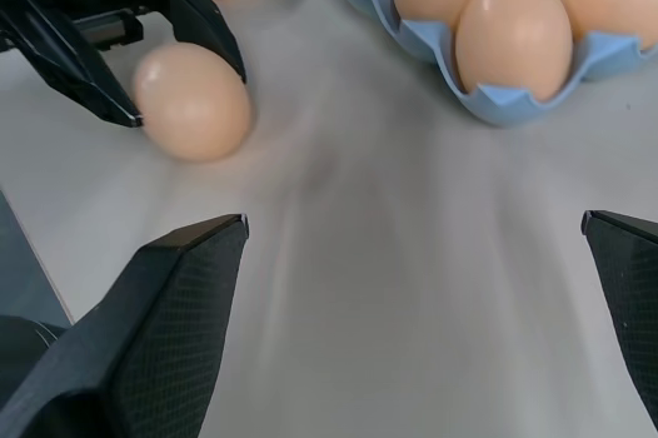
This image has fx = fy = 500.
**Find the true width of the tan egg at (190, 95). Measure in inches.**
Best guess: 1.5 inches.

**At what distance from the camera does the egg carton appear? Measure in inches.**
About 7.1 inches.

